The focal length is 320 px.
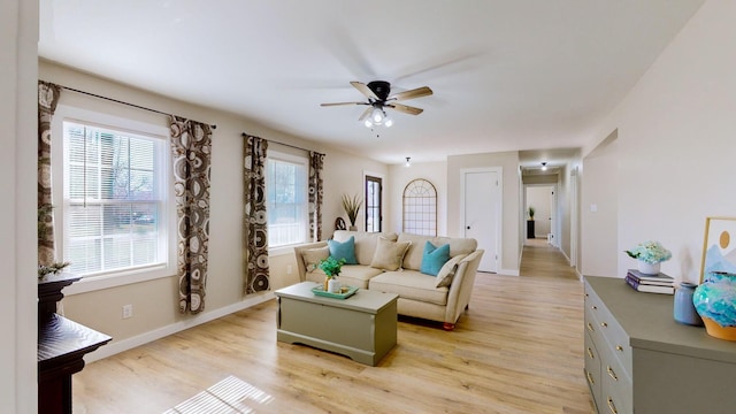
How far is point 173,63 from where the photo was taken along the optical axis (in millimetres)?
2508

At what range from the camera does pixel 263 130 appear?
4461 millimetres

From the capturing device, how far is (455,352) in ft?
9.60

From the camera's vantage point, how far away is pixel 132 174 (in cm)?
307

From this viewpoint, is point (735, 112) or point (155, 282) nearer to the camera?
point (735, 112)

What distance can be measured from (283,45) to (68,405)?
2195mm

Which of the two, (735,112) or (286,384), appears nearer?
(735,112)

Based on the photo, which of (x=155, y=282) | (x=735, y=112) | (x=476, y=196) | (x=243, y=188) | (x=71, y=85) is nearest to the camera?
(x=735, y=112)

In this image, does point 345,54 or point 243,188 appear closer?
point 345,54

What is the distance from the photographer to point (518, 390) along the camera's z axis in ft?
7.68

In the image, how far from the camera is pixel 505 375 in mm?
2541

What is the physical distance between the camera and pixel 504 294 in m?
4.79

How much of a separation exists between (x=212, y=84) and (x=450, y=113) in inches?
98.9

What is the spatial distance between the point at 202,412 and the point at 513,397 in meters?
2.11

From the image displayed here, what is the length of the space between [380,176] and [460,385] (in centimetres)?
584

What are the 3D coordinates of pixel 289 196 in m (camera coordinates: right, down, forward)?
(-1.22, -0.17, 5.00)

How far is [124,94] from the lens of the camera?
2971 millimetres

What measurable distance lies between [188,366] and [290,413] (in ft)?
3.77

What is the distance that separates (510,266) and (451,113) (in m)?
3.71

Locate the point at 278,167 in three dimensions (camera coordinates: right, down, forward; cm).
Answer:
(-133, -59, 481)

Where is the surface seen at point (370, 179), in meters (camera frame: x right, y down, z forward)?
(0.07, -0.63, 7.48)

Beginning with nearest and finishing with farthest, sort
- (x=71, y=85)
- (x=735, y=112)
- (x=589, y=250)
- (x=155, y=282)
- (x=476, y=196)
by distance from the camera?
1. (x=735, y=112)
2. (x=71, y=85)
3. (x=155, y=282)
4. (x=589, y=250)
5. (x=476, y=196)

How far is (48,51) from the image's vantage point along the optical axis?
2.33 m
